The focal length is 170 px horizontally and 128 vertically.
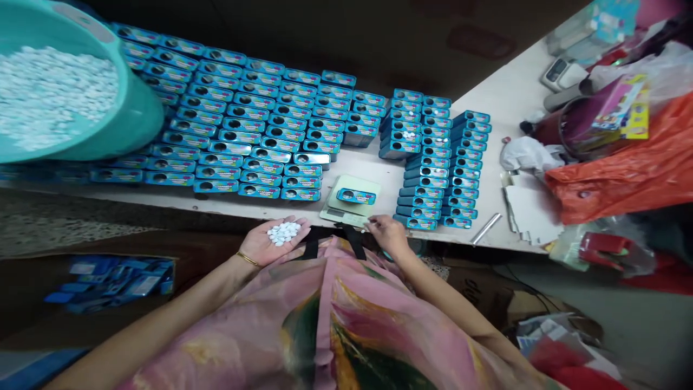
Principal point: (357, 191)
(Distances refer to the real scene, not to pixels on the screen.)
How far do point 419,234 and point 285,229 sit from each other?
40.5cm

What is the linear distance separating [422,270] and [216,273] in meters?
0.33

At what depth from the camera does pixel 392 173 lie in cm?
53.3

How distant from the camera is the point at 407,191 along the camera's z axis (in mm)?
531

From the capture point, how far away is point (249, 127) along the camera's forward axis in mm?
380

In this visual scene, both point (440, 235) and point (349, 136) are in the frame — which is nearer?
point (349, 136)

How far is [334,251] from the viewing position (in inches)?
11.64

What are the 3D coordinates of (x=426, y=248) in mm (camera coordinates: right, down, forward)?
(479, 530, 1193)

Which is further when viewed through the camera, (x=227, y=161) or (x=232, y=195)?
(x=232, y=195)

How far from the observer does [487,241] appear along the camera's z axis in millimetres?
601

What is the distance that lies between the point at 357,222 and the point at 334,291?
0.33 metres

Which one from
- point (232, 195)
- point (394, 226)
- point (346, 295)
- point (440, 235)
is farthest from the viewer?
point (440, 235)

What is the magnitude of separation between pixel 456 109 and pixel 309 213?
110.0 cm

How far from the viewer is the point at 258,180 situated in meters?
0.38

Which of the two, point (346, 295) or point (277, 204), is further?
point (277, 204)

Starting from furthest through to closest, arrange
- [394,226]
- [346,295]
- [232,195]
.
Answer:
[232,195] → [394,226] → [346,295]

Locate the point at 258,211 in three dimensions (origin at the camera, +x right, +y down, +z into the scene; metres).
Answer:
(-0.272, 0.075, 0.467)

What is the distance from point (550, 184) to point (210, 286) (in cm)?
91.7

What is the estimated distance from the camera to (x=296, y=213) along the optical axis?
47.6cm

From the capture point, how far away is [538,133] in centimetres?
61.5

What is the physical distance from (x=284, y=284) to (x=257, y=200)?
36.8 centimetres

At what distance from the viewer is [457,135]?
0.47 meters

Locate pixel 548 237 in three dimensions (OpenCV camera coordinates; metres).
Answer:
(0.694, 0.227, 0.623)
